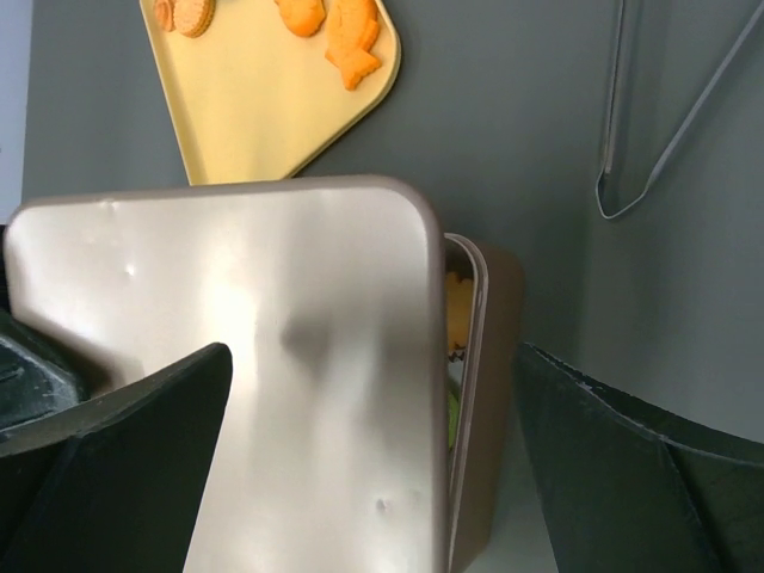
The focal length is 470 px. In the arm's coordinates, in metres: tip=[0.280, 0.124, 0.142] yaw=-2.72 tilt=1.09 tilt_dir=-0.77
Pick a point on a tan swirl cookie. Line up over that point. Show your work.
Tan swirl cookie: pixel (197, 18)
Spot straight below the gripper: (384, 353)
Offset right in the picture ~ -0.267 m
Offset up in the picture ~ 0.286 m
Picture right, in the arm's axes = (cos(yaw), sin(yaw)) = (cos(-2.72), sin(-2.72)) = (-0.912, -0.409)
Picture up, in the arm's axes = (-sin(yaw), cos(yaw)) = (0.409, -0.912)
Move = offset right * picture right + offset up * picture up = -0.267 * (-0.912, -0.409) + 0.286 * (0.409, -0.912) = (0.360, -0.152) m
Goal = tip + move = (0.280, 0.124) + (0.360, -0.152) = (0.640, -0.028) m
Distance to move = sqrt(0.360**2 + (-0.152)**2) = 0.391 m
Lined up before moving (within 0.02 m)? 0.391 >= 0.02, so no
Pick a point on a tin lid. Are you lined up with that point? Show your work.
Tin lid: pixel (314, 275)
Spot straight below the gripper: (384, 353)
Offset right in the picture ~ -0.021 m
Offset up in the picture ~ 0.026 m
Picture right, in the arm's axes = (cos(yaw), sin(yaw)) = (cos(-2.72), sin(-2.72)) = (-0.912, -0.409)
Picture up, in the arm's axes = (-sin(yaw), cos(yaw)) = (0.409, -0.912)
Move = offset right * picture right + offset up * picture up = -0.021 * (-0.912, -0.409) + 0.026 * (0.409, -0.912) = (0.030, -0.015) m
Goal = tip + move = (0.280, 0.124) + (0.030, -0.015) = (0.310, 0.109) m
Distance to move = sqrt(0.030**2 + (-0.015)**2) = 0.034 m
Lined up (within 0.02 m)? 0.034 >= 0.02, so no
